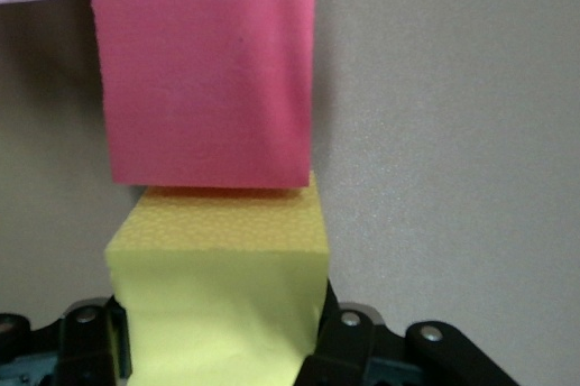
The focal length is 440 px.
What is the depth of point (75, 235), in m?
0.21
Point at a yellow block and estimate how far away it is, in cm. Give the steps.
Location: (217, 287)
Opposite edges: (117, 300), (327, 280)
Apparent size = √((327 - 117)² + (300 - 280)²) = 211 px
Physical size ≈ 5.9 cm
Distance = focal length × physical size / apparent size = 440 × 5.9 / 211 = 12.3 cm
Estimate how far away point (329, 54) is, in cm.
17.5
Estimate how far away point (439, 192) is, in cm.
19.1
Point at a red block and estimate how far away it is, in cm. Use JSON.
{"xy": [202, 85], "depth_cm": 11.8}
